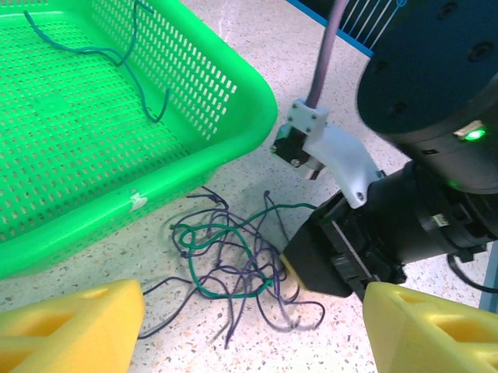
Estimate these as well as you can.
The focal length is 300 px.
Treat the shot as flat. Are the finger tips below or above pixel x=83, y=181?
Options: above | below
below
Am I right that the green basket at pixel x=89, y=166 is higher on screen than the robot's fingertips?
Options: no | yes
yes
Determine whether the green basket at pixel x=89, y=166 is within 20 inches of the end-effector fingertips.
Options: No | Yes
Yes
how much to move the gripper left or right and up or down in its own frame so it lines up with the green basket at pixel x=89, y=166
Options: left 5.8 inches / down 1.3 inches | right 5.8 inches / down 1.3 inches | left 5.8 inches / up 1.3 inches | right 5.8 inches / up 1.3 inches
left 5.8 inches / down 1.3 inches
